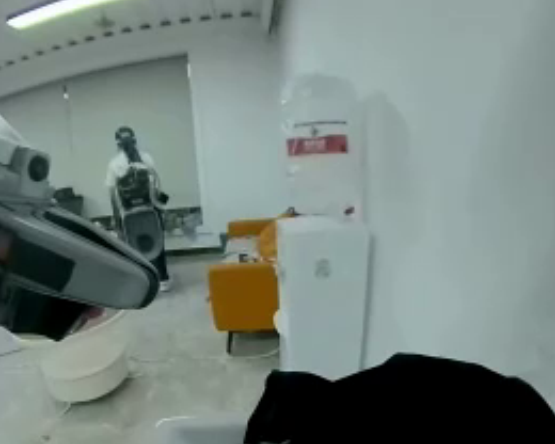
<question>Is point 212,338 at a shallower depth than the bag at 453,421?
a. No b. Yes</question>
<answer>a</answer>
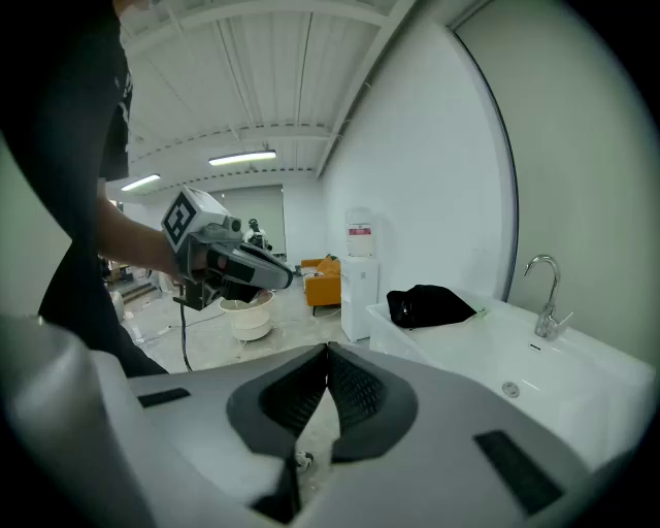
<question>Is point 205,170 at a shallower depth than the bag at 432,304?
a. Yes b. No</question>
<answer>b</answer>
